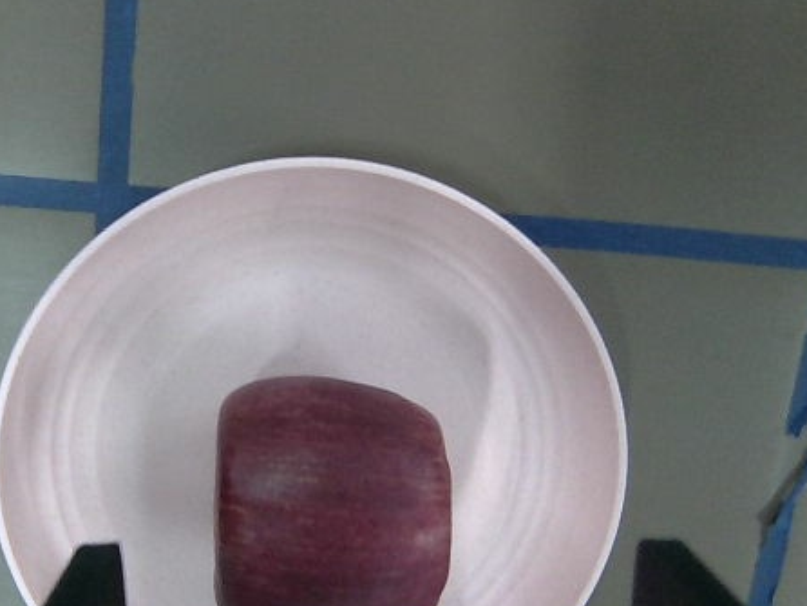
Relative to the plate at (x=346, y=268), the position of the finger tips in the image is lower.
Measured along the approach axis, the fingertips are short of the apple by 5.0 cm.
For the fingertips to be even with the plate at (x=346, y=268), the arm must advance 12.4 cm.
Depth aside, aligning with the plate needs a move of 0.4 cm to the left and 4.5 cm up.
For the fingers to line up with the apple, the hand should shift 0.8 cm to the left.
